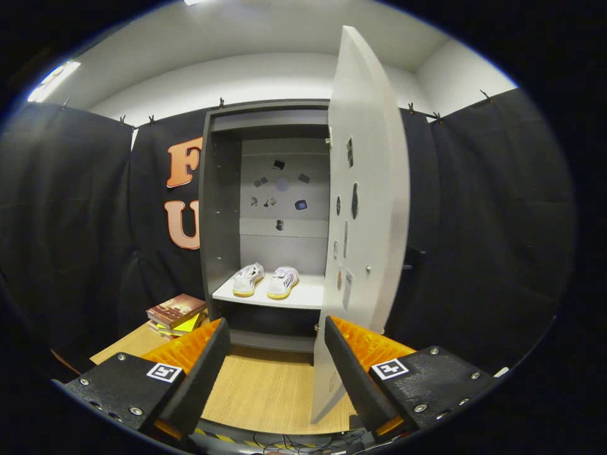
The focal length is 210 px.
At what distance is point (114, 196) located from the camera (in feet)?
2.450

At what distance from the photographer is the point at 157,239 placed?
0.891 m

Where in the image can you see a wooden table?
(267, 392)

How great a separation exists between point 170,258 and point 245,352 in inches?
26.59

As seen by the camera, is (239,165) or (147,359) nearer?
(147,359)

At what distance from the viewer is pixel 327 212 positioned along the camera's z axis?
772 millimetres

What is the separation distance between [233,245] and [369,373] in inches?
27.95

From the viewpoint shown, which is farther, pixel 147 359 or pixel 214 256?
pixel 214 256

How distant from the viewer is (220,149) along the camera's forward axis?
0.580 metres

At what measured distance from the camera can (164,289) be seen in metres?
0.907

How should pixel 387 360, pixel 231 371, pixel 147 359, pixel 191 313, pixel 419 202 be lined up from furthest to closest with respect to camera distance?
1. pixel 419 202
2. pixel 191 313
3. pixel 231 371
4. pixel 387 360
5. pixel 147 359

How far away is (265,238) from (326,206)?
0.268 m

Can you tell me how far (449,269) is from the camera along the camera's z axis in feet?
3.045

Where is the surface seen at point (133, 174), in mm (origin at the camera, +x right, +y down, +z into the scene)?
(-929, -362, 827)

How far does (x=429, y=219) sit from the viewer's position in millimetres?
942

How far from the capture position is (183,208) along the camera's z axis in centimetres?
88.2

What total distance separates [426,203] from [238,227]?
0.920 metres

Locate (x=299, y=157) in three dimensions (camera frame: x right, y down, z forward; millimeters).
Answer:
(-10, -312, 766)
